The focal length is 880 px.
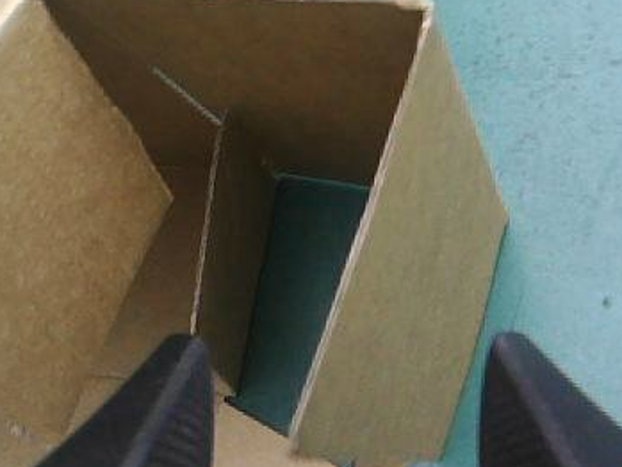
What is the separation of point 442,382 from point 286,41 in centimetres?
13.4

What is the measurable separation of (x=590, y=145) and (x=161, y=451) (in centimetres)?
30.0

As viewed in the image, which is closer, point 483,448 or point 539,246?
point 483,448

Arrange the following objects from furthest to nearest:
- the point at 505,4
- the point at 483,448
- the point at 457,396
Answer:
the point at 505,4 → the point at 457,396 → the point at 483,448

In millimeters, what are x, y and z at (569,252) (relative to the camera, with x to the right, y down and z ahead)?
(102, 7, 348)

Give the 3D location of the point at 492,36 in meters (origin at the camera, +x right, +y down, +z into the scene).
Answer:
(0.081, -0.088, 0.387)

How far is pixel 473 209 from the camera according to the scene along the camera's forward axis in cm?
30.3

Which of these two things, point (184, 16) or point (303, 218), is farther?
point (303, 218)

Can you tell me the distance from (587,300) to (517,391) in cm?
25.4

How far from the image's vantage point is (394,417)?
0.890ft

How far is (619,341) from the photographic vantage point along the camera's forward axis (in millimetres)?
333

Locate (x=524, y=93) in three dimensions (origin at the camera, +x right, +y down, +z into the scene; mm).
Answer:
(92, -60, 374)

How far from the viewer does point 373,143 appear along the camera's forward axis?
0.323m

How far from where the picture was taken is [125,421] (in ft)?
0.315

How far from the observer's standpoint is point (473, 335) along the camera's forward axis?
339 mm

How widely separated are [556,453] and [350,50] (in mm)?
178

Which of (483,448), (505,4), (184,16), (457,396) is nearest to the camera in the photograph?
(483,448)

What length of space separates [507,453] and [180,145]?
285mm

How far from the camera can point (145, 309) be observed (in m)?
0.389

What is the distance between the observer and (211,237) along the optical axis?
12.97 inches

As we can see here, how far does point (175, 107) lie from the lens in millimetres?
332

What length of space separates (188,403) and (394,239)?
133 mm

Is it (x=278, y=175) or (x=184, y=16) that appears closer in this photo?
(x=184, y=16)
